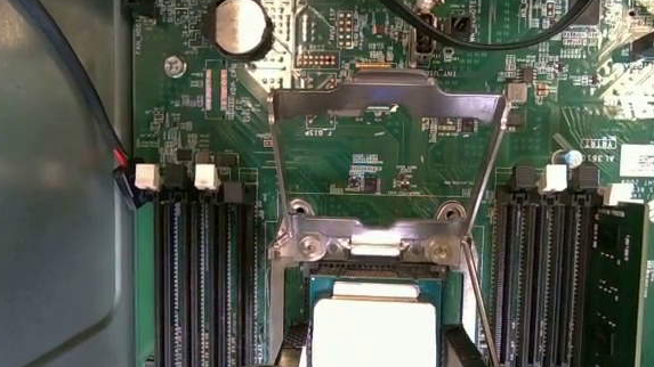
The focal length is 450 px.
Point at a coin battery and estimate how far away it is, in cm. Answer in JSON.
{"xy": [240, 26], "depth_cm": 15.9}
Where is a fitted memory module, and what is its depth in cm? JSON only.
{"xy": [616, 288], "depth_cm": 14.3}
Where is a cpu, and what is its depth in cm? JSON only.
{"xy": [373, 357], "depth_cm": 14.8}
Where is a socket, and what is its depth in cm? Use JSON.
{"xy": [371, 269], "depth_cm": 16.2}
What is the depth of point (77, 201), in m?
0.139
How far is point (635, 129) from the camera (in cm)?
16.1
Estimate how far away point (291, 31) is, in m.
0.164
